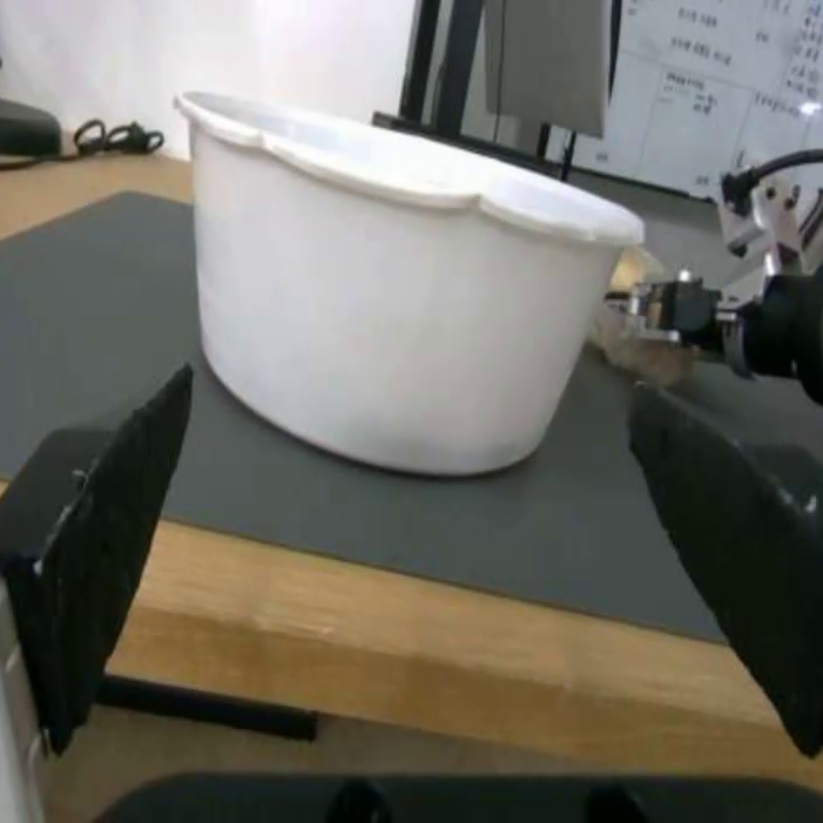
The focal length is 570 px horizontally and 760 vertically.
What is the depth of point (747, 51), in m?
2.606
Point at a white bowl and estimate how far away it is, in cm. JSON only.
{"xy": [388, 296], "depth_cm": 21.0}
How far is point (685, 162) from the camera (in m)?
2.747
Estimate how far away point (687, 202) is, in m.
2.808
